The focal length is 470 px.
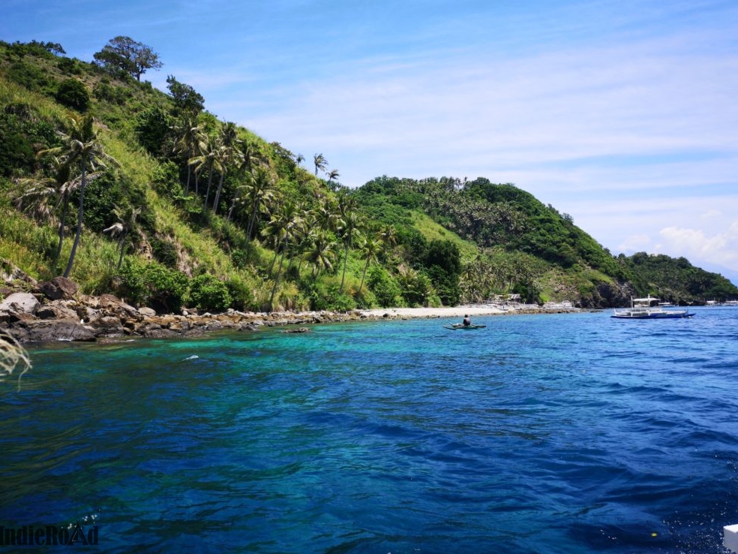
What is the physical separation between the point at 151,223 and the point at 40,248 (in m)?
12.5

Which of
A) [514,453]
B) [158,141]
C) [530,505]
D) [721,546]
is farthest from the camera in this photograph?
[158,141]

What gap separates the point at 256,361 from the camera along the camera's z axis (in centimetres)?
2382

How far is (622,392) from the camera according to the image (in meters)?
16.1

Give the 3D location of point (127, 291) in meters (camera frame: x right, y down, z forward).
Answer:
(-21.41, 1.30, 41.11)

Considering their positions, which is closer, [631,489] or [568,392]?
[631,489]

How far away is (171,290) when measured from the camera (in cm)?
4373

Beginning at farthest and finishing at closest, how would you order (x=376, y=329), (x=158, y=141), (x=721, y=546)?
(x=158, y=141) > (x=376, y=329) > (x=721, y=546)

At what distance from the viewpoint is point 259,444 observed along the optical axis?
420 inches

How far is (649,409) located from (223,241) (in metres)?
53.0

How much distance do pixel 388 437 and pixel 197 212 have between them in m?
52.2

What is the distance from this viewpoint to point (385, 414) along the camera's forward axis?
44.4 ft

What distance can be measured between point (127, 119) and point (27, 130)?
1963cm

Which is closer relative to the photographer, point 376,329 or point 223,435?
point 223,435

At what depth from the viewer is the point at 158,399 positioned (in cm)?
1485

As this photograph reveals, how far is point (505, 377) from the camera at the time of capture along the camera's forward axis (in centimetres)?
1943

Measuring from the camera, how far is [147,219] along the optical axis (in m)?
49.0

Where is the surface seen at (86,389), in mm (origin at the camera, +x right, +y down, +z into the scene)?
(-9831, 3902, 16179)

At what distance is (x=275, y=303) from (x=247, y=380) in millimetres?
38862

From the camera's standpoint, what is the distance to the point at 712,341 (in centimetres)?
3308

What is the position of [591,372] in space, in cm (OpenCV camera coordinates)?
(968, 417, 2047)

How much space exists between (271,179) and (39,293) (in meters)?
45.5

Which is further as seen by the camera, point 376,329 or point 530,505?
point 376,329
